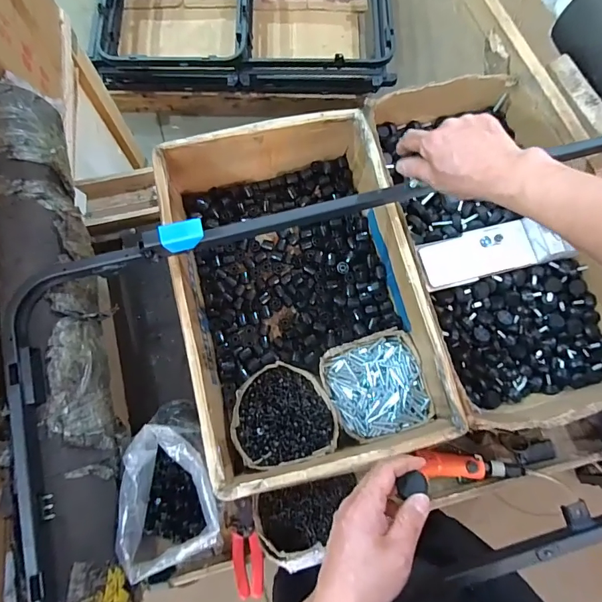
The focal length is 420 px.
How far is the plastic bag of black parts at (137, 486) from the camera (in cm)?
60.2
